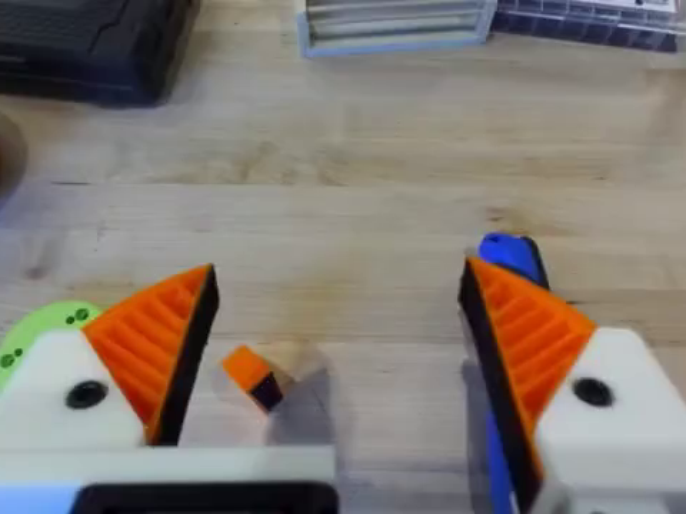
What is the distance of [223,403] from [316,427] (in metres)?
0.069

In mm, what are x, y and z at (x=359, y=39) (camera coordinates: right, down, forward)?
(16, -211, 502)

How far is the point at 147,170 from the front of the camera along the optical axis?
454mm

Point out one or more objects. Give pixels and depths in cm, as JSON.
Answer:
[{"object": "blue screwdriver", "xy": [508, 257], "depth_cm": 38.7}]

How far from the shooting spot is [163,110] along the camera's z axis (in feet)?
1.579

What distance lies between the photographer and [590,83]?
0.498 metres

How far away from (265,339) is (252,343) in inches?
0.40

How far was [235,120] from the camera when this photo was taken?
0.478 meters

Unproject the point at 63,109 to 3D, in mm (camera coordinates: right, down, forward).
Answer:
(-261, -138, 481)

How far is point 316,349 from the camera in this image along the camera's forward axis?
393 millimetres

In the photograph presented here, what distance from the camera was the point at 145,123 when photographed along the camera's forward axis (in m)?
0.475

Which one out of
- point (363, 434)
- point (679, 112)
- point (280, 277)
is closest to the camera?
point (363, 434)

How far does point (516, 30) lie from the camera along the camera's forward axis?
0.518 metres

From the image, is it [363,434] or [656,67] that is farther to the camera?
[656,67]

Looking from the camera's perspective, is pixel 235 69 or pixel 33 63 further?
pixel 235 69

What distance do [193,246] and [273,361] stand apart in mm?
118

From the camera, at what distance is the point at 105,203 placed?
440 mm

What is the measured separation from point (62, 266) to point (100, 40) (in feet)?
0.631
